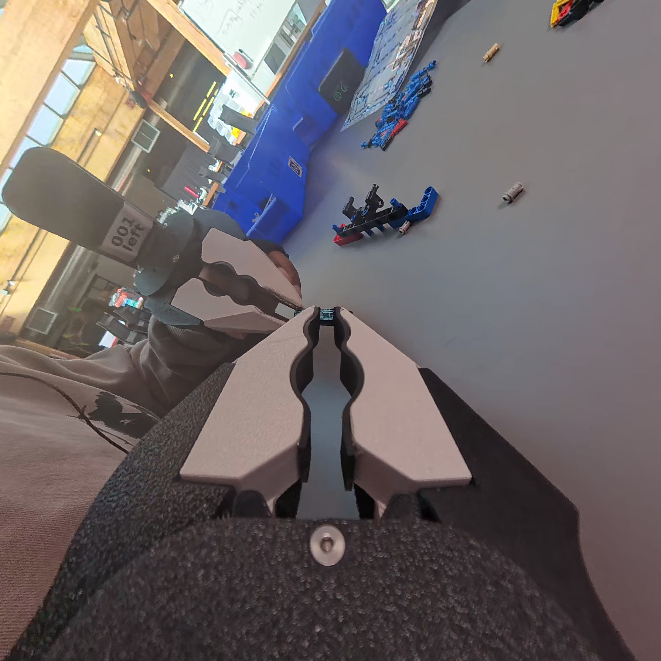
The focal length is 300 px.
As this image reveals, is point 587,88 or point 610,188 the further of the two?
point 587,88

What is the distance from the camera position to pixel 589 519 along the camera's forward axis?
92 millimetres

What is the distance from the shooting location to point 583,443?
10.2cm

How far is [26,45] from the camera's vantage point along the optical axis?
368.5 cm

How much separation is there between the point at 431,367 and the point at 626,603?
103mm

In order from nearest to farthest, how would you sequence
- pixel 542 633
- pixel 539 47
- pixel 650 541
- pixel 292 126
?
1. pixel 542 633
2. pixel 650 541
3. pixel 539 47
4. pixel 292 126

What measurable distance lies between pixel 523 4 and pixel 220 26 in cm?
307.6

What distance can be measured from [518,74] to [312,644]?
12.74 inches

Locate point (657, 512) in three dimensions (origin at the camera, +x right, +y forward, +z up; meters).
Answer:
(0.092, 0.083, -0.052)

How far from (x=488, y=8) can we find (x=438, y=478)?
0.446 m

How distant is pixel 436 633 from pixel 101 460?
0.246 meters

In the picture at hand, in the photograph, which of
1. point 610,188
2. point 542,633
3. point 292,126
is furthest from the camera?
point 292,126

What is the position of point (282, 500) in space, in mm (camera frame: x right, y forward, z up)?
(-32, 191, -111)

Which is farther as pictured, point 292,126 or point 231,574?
point 292,126

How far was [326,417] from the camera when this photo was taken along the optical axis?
0.211 metres

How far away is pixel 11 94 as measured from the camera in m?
3.714

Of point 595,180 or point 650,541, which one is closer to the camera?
point 650,541

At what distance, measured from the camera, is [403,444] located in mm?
70

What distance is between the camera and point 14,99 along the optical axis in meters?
3.735

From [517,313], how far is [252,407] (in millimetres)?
128

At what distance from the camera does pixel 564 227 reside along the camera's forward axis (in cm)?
14.2

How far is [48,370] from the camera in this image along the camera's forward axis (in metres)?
0.308

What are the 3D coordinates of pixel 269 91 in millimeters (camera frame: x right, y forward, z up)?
(-604, 3002, 2365)
